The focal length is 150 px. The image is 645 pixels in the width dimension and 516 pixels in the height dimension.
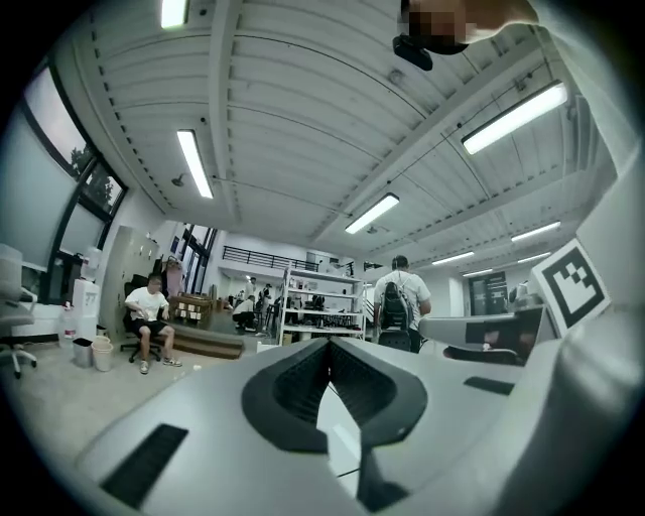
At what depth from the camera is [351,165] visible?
1.755m

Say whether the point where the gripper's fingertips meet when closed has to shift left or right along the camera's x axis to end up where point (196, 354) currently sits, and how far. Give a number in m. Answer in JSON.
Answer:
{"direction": "left", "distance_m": 2.271}

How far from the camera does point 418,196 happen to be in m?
2.082

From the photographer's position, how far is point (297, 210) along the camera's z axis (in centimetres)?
283.5

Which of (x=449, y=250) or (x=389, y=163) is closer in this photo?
(x=389, y=163)

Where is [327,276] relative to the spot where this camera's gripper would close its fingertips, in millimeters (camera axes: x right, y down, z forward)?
(35, 287, 3359)

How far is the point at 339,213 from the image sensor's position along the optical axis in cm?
250.7

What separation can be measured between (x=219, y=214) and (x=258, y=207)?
113.8cm

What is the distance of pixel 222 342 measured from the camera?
253.2cm

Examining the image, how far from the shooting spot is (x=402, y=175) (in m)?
1.777

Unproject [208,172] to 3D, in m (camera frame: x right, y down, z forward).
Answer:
(-1.833, -1.399, 1.833)

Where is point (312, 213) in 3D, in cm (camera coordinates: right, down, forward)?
(-24.1, -96.4, 291.4)

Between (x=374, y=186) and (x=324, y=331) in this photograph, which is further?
(x=324, y=331)

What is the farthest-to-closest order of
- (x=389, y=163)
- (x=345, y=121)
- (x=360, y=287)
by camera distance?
(x=360, y=287)
(x=389, y=163)
(x=345, y=121)

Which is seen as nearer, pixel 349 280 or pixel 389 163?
pixel 389 163

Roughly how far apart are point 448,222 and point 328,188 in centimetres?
237.3

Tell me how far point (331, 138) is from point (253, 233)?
9.116 ft

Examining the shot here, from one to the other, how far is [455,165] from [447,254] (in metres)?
3.614

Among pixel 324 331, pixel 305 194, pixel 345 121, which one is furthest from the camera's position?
pixel 324 331

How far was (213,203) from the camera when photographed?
2598mm

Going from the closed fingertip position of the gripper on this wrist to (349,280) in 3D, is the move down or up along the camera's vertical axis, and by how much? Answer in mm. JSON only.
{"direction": "down", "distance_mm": 415}

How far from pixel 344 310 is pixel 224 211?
11.690 ft

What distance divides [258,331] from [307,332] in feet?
5.031

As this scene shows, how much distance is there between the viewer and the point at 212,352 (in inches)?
81.91

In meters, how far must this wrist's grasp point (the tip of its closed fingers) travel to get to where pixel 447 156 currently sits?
2.323

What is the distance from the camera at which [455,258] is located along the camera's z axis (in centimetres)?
318.8

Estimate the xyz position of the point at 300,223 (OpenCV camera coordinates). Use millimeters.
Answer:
(-544, -868, 3321)
